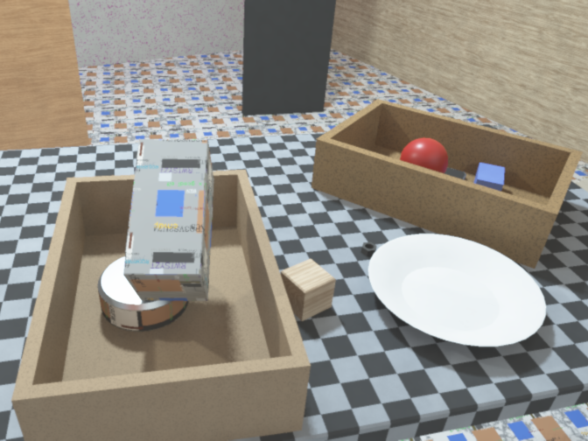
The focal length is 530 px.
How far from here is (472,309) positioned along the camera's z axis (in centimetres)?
55.2

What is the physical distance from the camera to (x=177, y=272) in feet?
1.346

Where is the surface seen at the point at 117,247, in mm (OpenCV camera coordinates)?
(-201, 31, 593)

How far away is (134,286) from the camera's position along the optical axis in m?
0.435

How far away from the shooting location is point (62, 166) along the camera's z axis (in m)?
0.746

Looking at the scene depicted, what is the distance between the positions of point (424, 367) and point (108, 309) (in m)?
0.293

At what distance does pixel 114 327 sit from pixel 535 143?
23.67 inches

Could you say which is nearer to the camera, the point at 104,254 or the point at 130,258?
the point at 130,258

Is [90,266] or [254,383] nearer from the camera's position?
[254,383]

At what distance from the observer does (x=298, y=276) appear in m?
0.519

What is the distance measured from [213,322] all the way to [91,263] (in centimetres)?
16.2

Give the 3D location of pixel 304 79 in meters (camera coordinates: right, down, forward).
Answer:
(0.056, -0.747, 2.798)

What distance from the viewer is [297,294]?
51.1 cm

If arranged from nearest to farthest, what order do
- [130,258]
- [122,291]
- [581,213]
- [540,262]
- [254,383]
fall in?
[254,383]
[130,258]
[122,291]
[540,262]
[581,213]

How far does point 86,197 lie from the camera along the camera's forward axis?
1.901 ft

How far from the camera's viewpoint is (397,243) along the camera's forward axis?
2.005 feet

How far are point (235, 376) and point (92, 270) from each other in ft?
0.862
